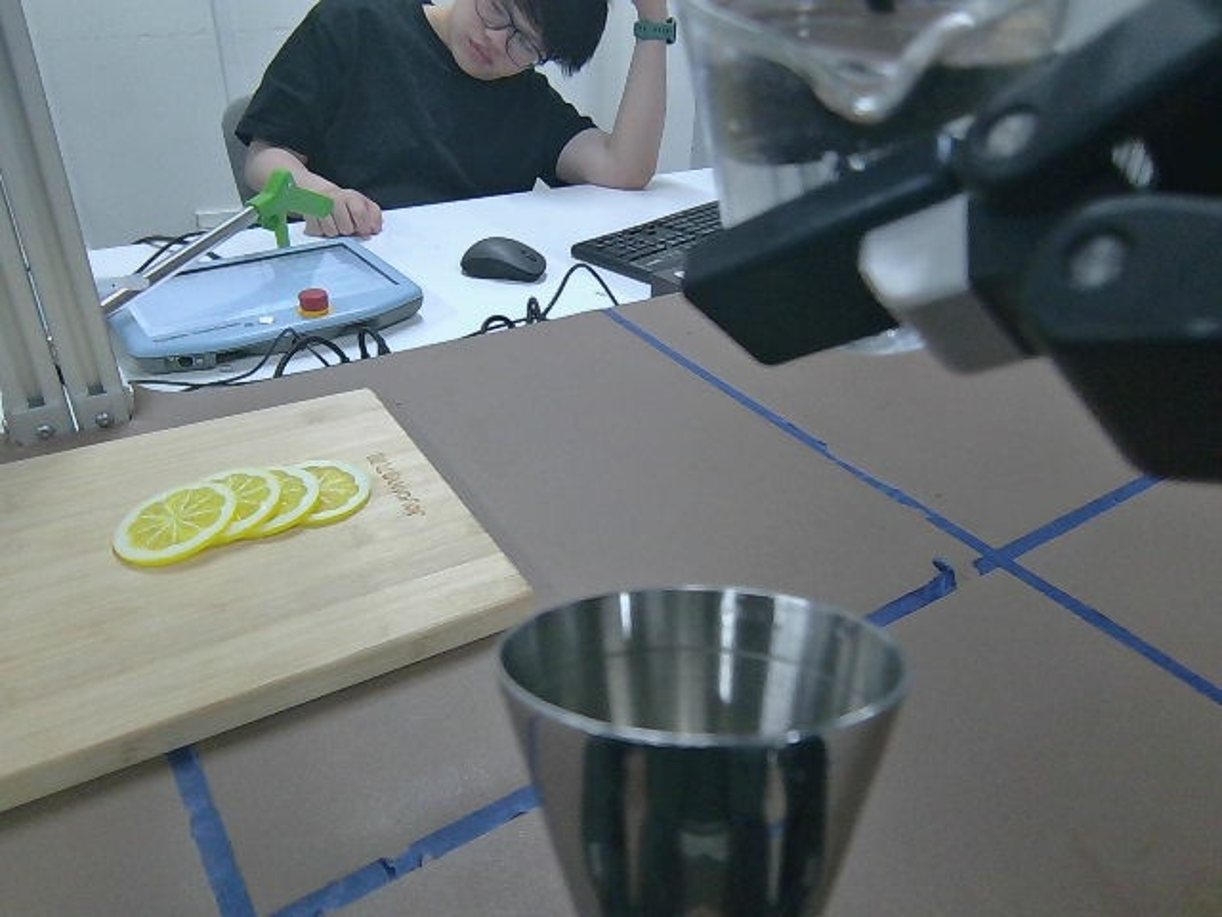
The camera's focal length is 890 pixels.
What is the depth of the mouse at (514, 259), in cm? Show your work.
True size ~ 10.1 cm
Edges: (463, 256), (545, 262)
Size in pixels = sqrt((545 - 463)**2 + (262 - 256)**2) = 82 px
Distance = focal length * true size / size in pixels = 890 * 10.1 / 82 = 109.6 cm
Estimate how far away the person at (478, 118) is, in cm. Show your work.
True size ~ 66.5 cm
Edges: (239, 118), (663, 118)
Size in pixels = 663 - 239 = 424 px
Distance = focal length * true size / size in pixels = 890 * 66.5 / 424 = 139.6 cm
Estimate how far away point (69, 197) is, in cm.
48.4
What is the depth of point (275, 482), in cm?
46.1
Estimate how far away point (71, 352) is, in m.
0.517
